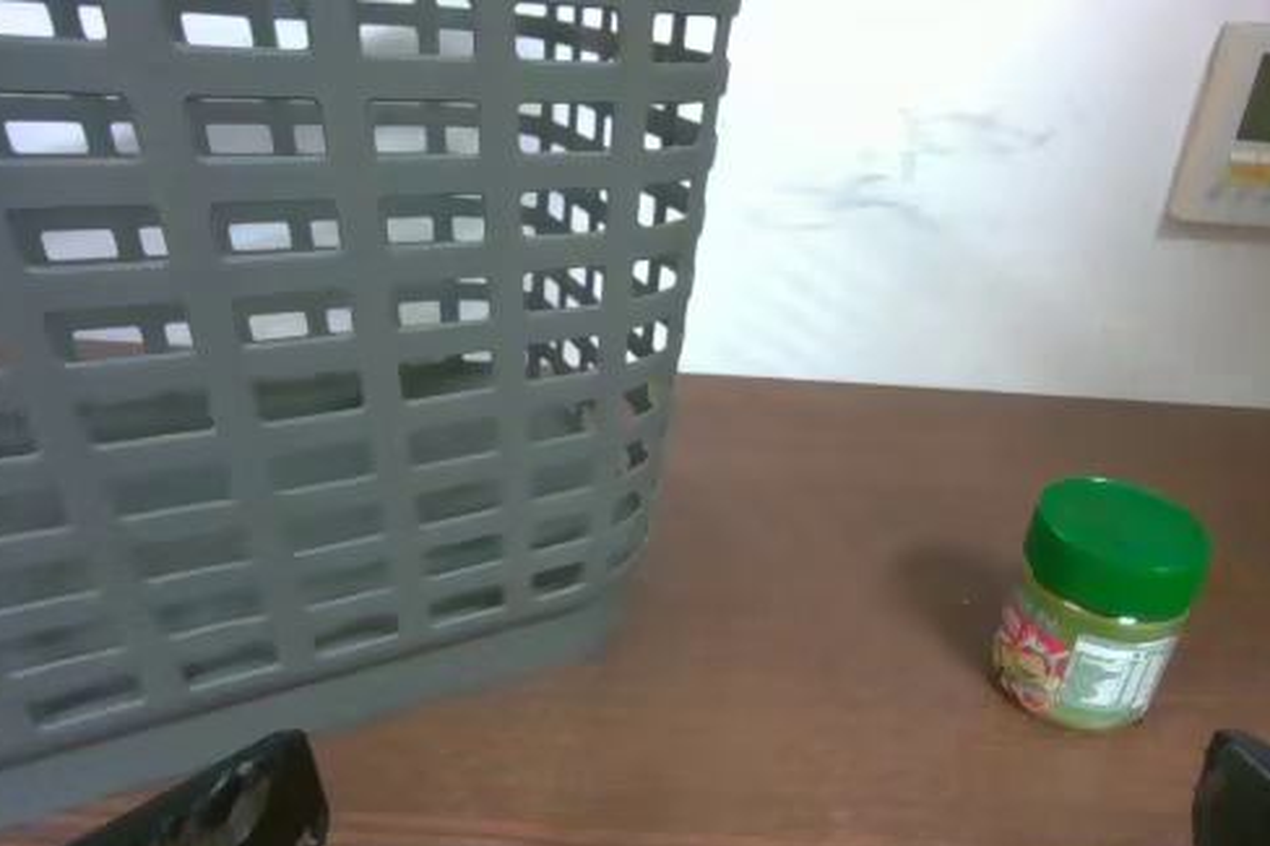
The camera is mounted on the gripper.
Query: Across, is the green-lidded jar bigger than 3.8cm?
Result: yep
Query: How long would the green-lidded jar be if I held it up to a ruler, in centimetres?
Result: 10.1cm
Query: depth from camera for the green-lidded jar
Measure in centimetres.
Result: 31.1cm
